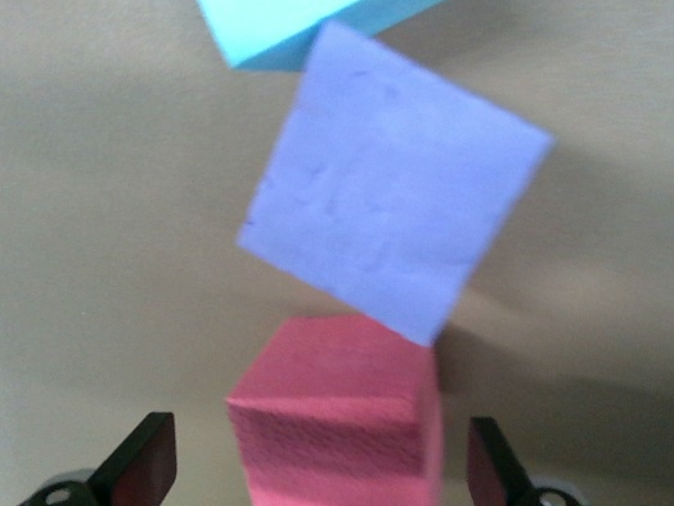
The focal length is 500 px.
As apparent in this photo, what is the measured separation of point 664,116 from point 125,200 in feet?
0.658

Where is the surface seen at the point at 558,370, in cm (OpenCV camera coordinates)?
(8.6, 4.5, 18.9)

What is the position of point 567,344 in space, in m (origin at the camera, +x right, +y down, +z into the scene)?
(0.087, 0.035, 0.185)

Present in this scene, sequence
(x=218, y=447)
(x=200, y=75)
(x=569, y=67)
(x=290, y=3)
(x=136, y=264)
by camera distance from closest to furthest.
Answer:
(x=290, y=3), (x=569, y=67), (x=200, y=75), (x=136, y=264), (x=218, y=447)

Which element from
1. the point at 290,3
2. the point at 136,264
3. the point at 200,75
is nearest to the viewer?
the point at 290,3

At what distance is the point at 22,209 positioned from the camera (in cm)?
22.2

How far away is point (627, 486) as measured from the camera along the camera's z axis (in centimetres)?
19.7

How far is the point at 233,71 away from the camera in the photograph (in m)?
0.182

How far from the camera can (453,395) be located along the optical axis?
0.202 metres

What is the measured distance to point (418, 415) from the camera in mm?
142

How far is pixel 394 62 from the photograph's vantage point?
0.113 meters

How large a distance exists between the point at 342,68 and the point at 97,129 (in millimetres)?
130

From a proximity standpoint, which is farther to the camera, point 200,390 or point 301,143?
point 200,390

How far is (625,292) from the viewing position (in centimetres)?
17.4

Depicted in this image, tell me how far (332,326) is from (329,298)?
13 mm

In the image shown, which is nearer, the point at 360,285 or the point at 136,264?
the point at 360,285

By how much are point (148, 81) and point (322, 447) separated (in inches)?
5.75

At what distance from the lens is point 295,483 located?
0.158 m

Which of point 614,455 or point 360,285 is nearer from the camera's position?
point 360,285

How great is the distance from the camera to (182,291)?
0.711 feet

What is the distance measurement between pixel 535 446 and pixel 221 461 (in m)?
0.145

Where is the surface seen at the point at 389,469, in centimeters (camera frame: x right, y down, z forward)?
(1.6, 6.5, 14.8)

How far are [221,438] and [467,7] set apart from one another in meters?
0.208
